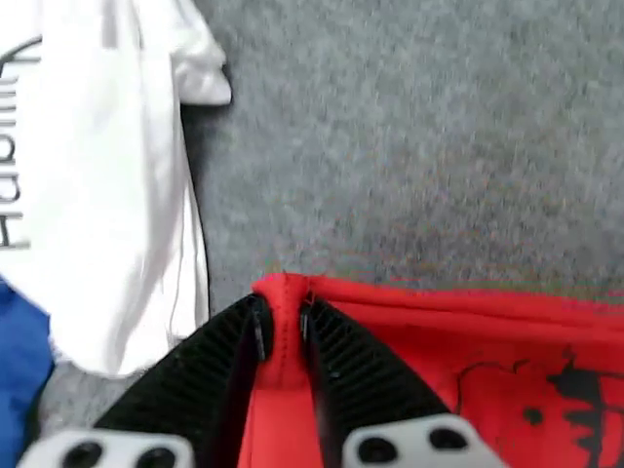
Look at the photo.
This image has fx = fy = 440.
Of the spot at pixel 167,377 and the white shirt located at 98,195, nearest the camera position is the spot at pixel 167,377.
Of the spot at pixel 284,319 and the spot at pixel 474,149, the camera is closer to the spot at pixel 284,319.
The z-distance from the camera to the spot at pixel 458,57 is 9 in.
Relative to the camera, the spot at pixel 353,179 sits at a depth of 9 in.
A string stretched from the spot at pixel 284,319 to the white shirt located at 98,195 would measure 5 in.
